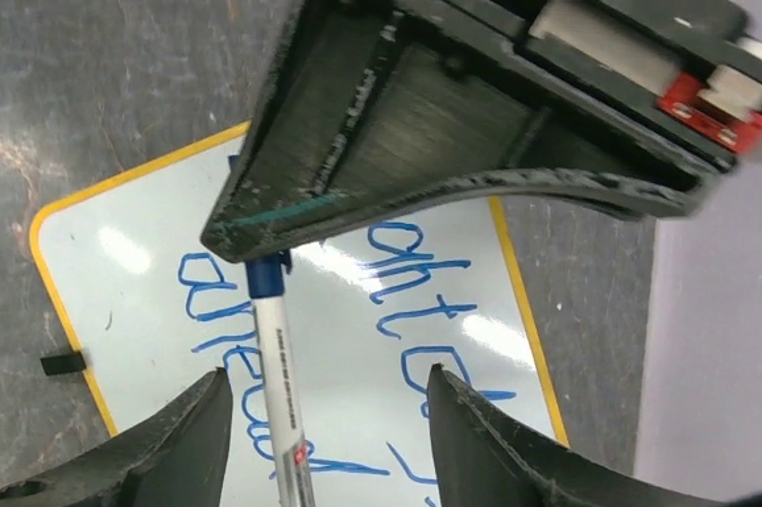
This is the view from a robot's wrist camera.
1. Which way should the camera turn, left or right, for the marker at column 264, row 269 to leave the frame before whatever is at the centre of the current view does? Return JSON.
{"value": "right"}
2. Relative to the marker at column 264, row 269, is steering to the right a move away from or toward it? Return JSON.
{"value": "away from"}
